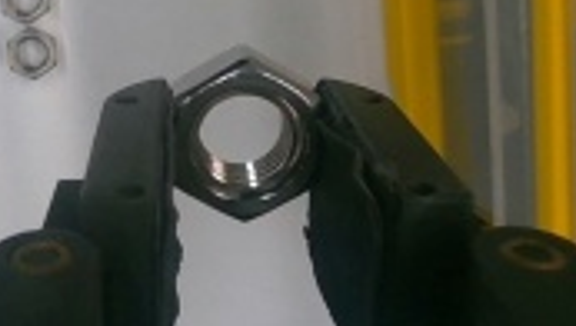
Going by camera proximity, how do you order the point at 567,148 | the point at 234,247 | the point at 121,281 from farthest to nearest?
1. the point at 234,247
2. the point at 567,148
3. the point at 121,281

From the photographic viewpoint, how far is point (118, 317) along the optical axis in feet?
0.25

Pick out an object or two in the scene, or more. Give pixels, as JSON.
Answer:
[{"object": "steel hex nut", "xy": [241, 138]}]

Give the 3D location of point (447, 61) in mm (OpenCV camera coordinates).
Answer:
(69, -45, 331)

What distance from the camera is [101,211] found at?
7.7cm

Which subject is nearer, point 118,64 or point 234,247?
point 118,64

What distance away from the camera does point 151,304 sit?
0.253 feet

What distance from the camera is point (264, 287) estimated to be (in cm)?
36.9

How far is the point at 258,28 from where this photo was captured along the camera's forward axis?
337 mm

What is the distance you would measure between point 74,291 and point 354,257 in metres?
0.04

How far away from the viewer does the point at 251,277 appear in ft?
1.20

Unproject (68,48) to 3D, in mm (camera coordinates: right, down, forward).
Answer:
(-100, -52, 316)

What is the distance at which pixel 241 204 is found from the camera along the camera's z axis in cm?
12.0

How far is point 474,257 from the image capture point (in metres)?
0.08

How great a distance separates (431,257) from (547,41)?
18.2 cm

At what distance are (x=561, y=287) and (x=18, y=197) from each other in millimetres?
294
